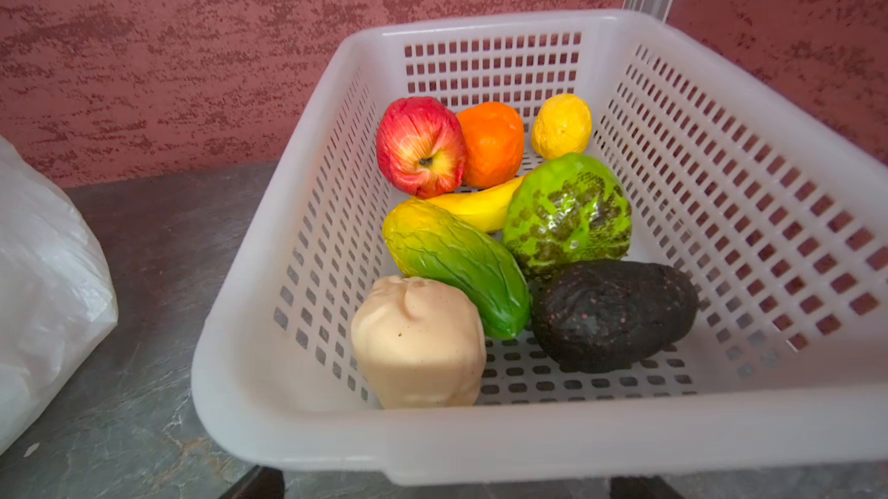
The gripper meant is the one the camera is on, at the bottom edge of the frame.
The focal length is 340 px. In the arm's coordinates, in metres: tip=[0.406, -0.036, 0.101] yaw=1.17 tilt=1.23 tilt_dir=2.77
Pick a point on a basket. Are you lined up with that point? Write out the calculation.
Basket: at (538, 450)
Where the gripper would land if it went straight down: (444, 480)
Offset right in the image ≈ 0.026 m
Offset up in the image ≈ 0.003 m
Image right, in the arm's axes = (cos(yaw), sin(yaw)) = (cos(1.17), sin(1.17)) = (0.390, 0.921)
Image up, in the arm's axes = (-sin(yaw), cos(yaw)) = (-0.921, 0.390)
Move = offset right · image right + offset up · image up = 0.026 · (0.390, 0.921) + 0.003 · (-0.921, 0.390) = (0.007, 0.025) m
Target = tip + move = (0.406, -0.036) + (0.007, 0.025) = (0.413, -0.011) m
Distance to move = √(0.007² + 0.025²) = 0.026 m
Lined up (within 0.02 m)? 0.026 ≥ 0.02, so no
